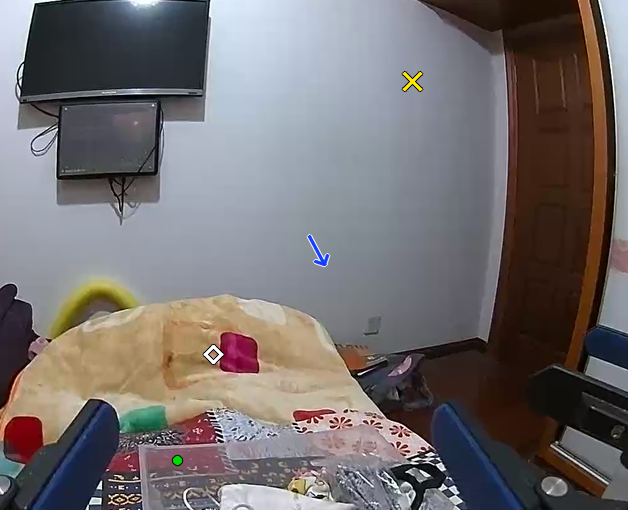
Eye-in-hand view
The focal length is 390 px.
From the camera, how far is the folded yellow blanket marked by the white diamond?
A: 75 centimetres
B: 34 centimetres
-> A
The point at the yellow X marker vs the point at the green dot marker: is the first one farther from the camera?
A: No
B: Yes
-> B
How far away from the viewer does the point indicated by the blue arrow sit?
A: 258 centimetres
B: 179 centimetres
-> B
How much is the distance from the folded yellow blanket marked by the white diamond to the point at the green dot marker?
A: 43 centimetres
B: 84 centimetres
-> A
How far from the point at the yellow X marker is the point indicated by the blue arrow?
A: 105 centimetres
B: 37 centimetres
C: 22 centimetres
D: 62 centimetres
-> A
